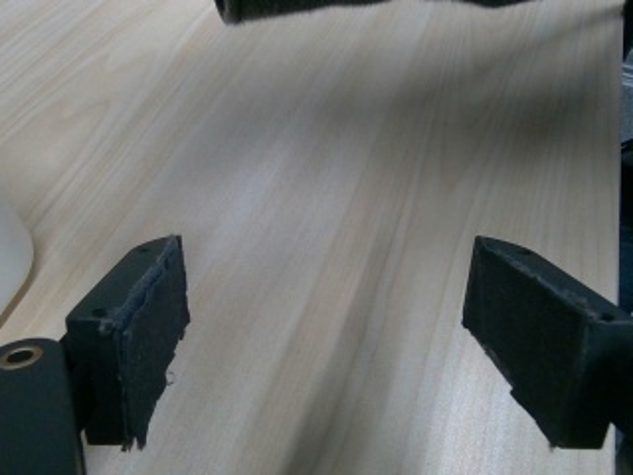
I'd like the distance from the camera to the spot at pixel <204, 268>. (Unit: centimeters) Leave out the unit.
16.6

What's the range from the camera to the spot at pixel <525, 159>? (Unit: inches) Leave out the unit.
8.0

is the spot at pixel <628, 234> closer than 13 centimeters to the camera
No.

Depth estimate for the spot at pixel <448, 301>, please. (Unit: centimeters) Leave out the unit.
16.6

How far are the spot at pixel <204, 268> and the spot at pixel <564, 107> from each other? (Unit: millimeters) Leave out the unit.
194

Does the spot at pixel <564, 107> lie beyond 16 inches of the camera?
No.

